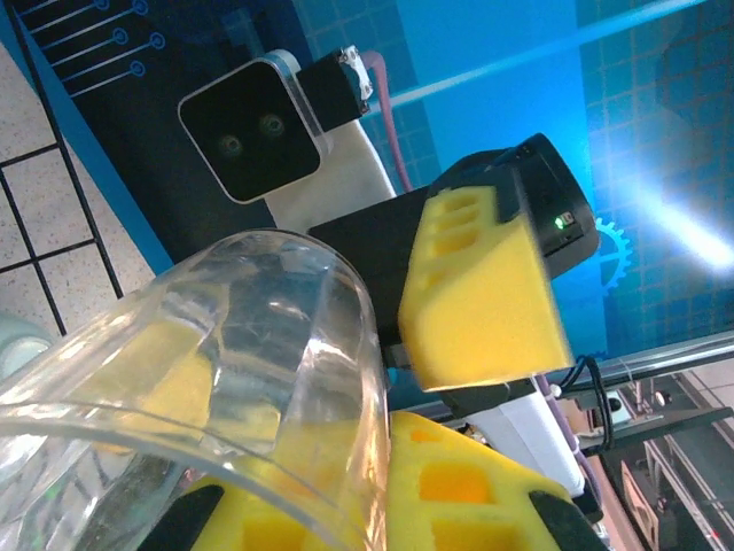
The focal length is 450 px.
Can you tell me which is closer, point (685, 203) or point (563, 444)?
point (563, 444)

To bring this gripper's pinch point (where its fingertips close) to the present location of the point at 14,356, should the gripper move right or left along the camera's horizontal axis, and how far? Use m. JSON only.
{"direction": "left", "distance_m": 0.232}

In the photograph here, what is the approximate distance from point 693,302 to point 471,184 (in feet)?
2.456

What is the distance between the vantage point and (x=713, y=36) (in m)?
0.504

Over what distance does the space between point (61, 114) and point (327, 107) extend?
535 millimetres

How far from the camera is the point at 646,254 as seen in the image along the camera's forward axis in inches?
25.59

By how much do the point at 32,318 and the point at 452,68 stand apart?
0.516 metres

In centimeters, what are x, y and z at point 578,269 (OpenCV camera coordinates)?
(31.6, -0.8, 66.4)

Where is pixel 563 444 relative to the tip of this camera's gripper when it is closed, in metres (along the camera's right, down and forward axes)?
(0.160, 0.105, 0.271)

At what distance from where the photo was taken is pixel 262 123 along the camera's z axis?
15.8cm

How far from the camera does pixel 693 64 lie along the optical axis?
1.703ft

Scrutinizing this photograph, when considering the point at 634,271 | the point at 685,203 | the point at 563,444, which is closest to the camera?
the point at 563,444

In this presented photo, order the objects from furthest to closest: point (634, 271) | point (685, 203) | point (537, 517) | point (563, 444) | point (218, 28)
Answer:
1. point (634, 271)
2. point (685, 203)
3. point (218, 28)
4. point (563, 444)
5. point (537, 517)

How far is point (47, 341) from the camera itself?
1.039ft

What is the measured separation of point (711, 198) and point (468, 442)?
0.709 m

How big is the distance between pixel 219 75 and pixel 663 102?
1.785 feet

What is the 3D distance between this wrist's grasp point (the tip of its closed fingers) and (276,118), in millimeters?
114

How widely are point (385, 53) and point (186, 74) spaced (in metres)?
0.244

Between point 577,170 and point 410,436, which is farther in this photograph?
point 577,170

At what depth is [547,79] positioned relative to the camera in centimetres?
53.3

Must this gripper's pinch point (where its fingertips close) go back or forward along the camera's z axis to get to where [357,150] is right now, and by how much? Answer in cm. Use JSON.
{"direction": "forward", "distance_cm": 8.2}

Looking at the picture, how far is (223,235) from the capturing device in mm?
647

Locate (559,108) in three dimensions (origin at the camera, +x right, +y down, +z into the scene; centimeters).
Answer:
(23.8, -20.6, 54.9)

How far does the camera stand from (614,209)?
2.018 ft

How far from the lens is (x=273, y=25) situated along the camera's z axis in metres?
0.513

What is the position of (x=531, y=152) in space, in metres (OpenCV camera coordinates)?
(0.079, -0.059, 0.215)
